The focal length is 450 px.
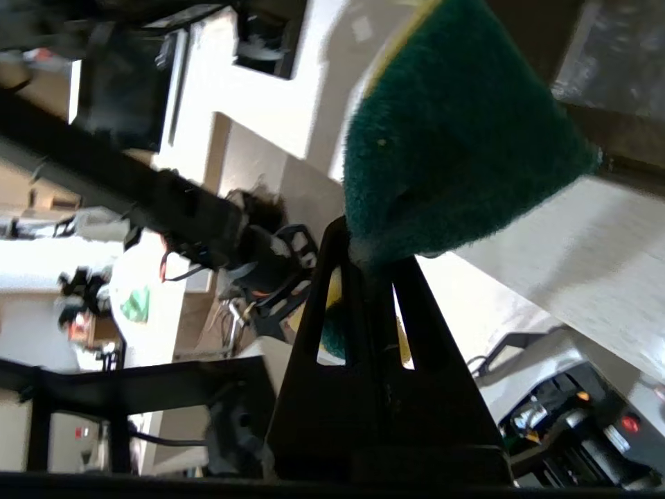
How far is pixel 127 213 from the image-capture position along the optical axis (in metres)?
0.513

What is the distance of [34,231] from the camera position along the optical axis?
220.2 centimetres

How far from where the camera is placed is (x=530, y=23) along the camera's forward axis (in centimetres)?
51.6

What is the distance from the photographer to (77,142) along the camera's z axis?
0.473 meters

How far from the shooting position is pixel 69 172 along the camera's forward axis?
18.45 inches

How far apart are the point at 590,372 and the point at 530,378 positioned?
0.131 metres

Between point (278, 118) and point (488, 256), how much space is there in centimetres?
49.2

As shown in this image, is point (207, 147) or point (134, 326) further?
point (134, 326)

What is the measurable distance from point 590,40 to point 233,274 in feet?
1.743

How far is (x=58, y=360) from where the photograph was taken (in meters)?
4.405

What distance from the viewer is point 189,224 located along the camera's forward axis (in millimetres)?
546

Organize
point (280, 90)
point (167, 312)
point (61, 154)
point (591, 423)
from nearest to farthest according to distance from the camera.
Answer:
point (61, 154) < point (280, 90) < point (591, 423) < point (167, 312)

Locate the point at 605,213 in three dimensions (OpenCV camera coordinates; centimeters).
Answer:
(18.3, -2.4, 29.9)

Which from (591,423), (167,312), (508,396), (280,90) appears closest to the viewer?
(280,90)

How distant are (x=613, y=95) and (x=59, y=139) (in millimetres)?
610

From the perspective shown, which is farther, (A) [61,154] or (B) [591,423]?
(B) [591,423]

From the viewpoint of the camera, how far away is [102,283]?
198.0cm

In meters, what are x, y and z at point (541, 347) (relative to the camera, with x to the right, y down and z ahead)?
(0.476, 0.224, 1.015)

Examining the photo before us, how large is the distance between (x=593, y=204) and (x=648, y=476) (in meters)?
0.810

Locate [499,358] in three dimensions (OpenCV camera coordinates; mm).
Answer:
(408, 267, 1085)

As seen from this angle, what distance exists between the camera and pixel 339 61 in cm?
60.6

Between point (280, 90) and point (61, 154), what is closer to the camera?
point (61, 154)

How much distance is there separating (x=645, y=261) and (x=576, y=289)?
4.7 centimetres
